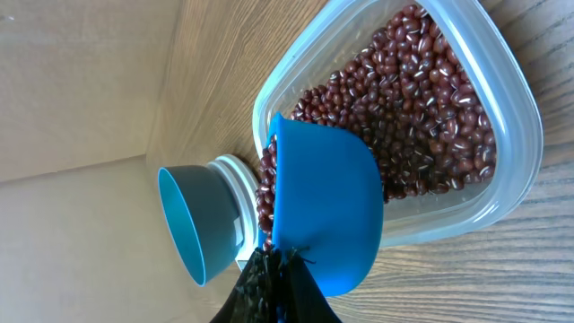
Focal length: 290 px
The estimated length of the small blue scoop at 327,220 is 7 cm.
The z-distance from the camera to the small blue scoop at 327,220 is 10 cm.
